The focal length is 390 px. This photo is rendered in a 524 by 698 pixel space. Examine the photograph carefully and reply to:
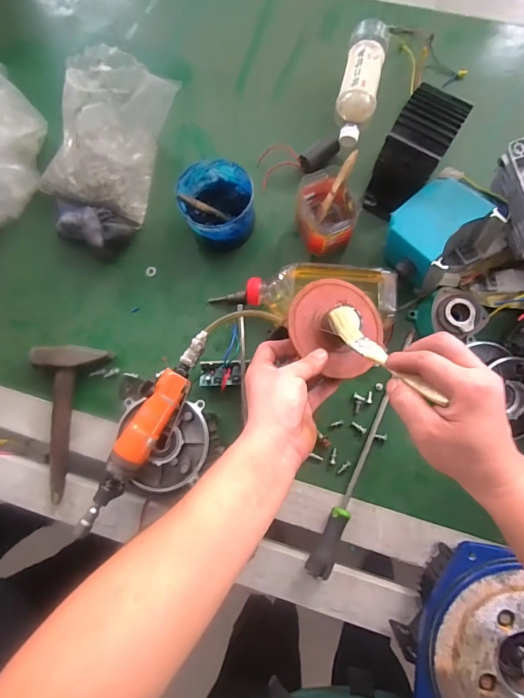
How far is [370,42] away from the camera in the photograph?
62.9cm

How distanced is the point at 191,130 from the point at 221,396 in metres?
0.47

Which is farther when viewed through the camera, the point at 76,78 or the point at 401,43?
the point at 401,43

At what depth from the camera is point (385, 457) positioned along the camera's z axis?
58.1cm

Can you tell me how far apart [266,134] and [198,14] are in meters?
0.28

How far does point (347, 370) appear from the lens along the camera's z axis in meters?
0.42

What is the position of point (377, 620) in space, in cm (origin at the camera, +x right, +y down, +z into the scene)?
(16.7, 39.1, 55.9)

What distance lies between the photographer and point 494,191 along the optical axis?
1.983ft

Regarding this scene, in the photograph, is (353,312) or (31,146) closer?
(353,312)

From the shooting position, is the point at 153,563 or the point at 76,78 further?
the point at 76,78

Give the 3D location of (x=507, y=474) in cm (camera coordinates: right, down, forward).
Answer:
(19.2, 9.8, 30.4)

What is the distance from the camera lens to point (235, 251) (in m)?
0.66

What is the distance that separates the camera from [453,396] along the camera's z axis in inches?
12.10

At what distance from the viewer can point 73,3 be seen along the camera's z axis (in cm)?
74.1

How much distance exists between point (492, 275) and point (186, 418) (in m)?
0.51

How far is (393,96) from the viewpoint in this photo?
67.6cm

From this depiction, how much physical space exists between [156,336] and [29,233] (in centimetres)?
29.1

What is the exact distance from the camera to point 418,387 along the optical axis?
0.33 metres

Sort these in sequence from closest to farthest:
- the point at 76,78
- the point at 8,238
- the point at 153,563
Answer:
the point at 153,563, the point at 76,78, the point at 8,238

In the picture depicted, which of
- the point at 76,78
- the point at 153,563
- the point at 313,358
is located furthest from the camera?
the point at 76,78

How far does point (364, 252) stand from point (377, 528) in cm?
44.5

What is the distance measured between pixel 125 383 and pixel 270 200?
383mm

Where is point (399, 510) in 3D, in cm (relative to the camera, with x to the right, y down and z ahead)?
(20.2, 23.8, 57.3)
